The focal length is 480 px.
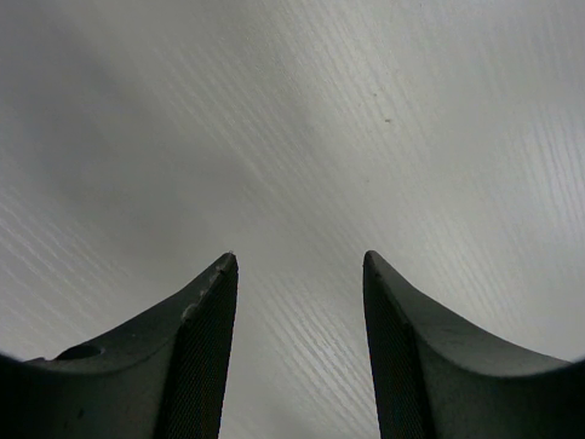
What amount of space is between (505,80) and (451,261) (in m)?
0.091

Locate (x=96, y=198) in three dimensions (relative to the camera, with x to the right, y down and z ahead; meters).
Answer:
(-0.069, -0.007, 0.169)

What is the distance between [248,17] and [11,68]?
7.5 cm

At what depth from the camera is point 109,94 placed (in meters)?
0.154

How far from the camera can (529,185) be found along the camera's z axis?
231 millimetres

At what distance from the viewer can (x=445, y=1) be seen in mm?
174

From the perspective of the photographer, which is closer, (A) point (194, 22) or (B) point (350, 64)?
(A) point (194, 22)

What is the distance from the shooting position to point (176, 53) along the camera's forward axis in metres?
0.154

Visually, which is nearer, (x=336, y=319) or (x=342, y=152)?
(x=342, y=152)

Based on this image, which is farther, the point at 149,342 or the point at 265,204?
the point at 265,204

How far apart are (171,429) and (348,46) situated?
0.462 feet

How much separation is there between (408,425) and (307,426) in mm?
194

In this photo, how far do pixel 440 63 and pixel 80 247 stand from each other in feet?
0.509

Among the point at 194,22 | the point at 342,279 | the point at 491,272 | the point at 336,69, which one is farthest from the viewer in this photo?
the point at 491,272

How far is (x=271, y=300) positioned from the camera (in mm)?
214

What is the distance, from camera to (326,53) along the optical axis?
0.557 ft

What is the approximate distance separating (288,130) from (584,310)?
0.236 m

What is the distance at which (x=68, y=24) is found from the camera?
0.141 m

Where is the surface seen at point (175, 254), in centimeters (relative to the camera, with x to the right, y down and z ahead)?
(-4.6, 1.4, 18.8)

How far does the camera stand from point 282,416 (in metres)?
0.252

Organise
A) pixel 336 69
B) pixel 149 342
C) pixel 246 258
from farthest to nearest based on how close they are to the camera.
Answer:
1. pixel 246 258
2. pixel 336 69
3. pixel 149 342

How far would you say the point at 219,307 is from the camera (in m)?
0.114

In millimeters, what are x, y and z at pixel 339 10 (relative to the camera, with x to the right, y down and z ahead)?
(17, -74, 164)
